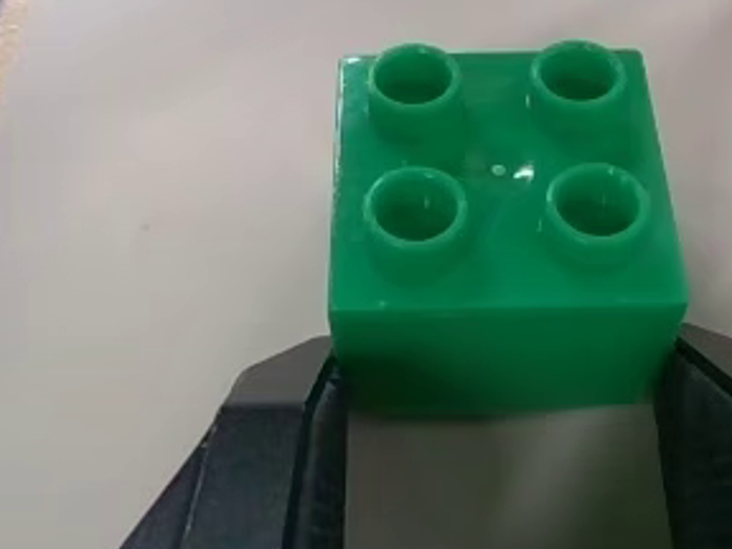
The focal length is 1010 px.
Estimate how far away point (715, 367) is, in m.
0.082
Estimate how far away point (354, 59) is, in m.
0.098
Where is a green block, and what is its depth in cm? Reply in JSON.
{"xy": [507, 270], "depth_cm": 8.4}
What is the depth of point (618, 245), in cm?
8.1
